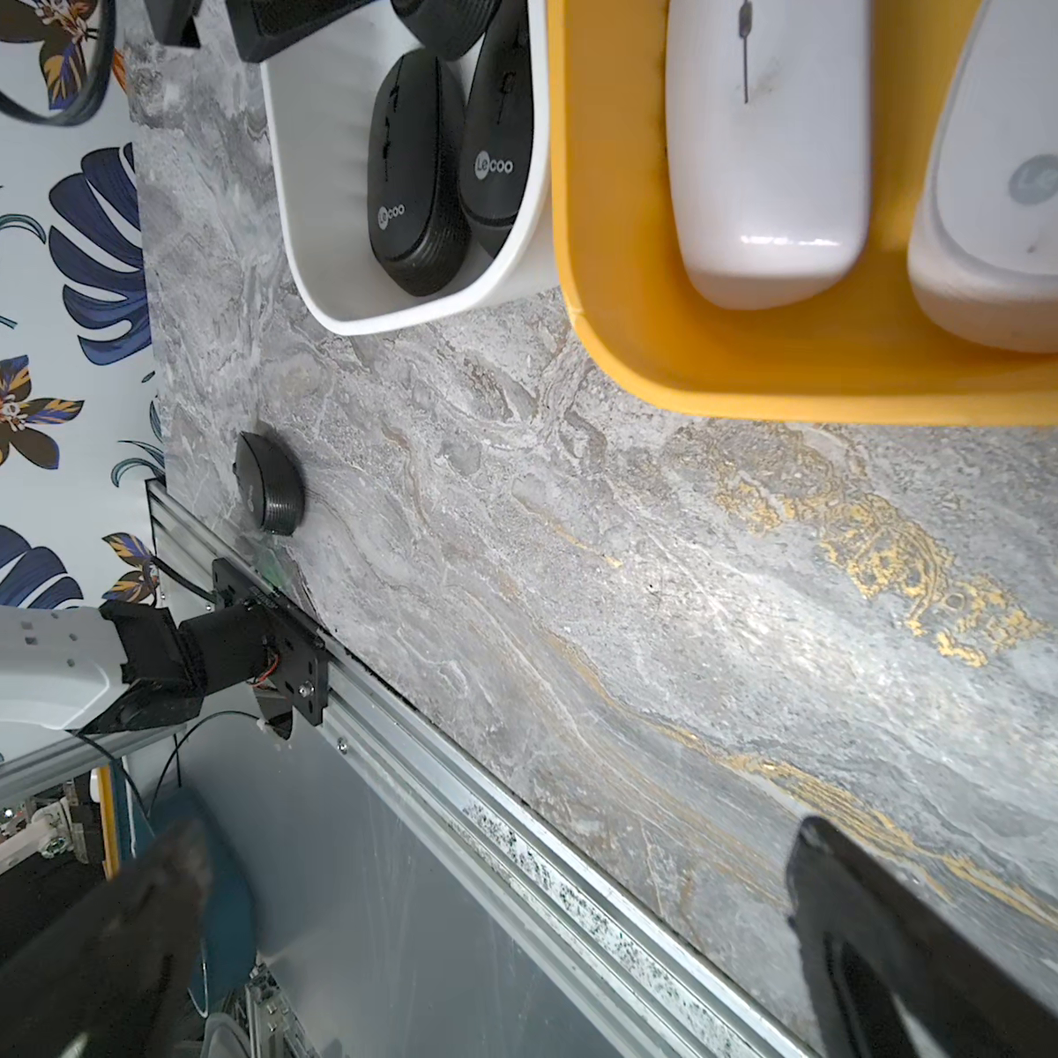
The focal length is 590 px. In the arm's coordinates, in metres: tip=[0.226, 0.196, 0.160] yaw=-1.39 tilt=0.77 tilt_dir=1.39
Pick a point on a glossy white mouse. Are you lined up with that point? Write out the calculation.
Glossy white mouse: pixel (769, 63)
Where the gripper would land, going straight down: (808, 597)
Error right in the image: about -0.014 m
Error up in the image: about 0.146 m
Image right, in the arm's axes = (cos(yaw), sin(yaw)) = (cos(-1.39), sin(-1.39)) = (0.180, -0.984)
Image up, in the arm's axes = (-sin(yaw), cos(yaw)) = (0.984, 0.180)
Move = error right * image right + error up * image up = -0.014 * (0.180, -0.984) + 0.146 * (0.984, 0.180) = (0.141, 0.040) m
Goal = tip + move = (0.226, 0.196) + (0.141, 0.040) = (0.367, 0.236) m
Length of the move = sqrt(0.141^2 + 0.040^2) = 0.147 m
Lined up (within 0.02 m)? 0.147 >= 0.02, so no
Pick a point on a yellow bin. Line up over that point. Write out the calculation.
Yellow bin: pixel (839, 358)
Where the gripper would land, going straight down: (808, 597)
Error right in the image: about 0.005 m
Error up in the image: about 0.075 m
Image right, in the arm's axes = (cos(yaw), sin(yaw)) = (cos(-1.39), sin(-1.39)) = (0.180, -0.984)
Image up, in the arm's axes = (-sin(yaw), cos(yaw)) = (0.984, 0.180)
Move = error right * image right + error up * image up = 0.005 * (0.180, -0.984) + 0.075 * (0.984, 0.180) = (0.075, 0.009) m
Goal = tip + move = (0.226, 0.196) + (0.075, 0.009) = (0.301, 0.205) m
Length of the move = sqrt(0.075^2 + 0.009^2) = 0.076 m
Lined up before the move (within 0.02 m)? 0.076 >= 0.02, so no
